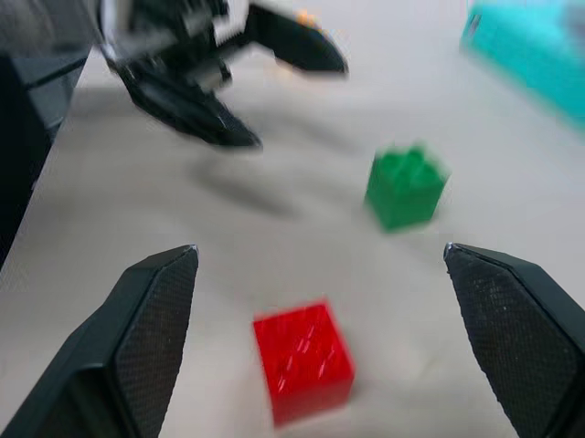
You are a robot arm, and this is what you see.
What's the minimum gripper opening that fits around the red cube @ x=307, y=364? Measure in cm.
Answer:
3.0 cm.
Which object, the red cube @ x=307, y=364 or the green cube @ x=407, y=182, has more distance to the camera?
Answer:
The green cube.
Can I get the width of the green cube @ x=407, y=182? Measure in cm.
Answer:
4.9 cm.
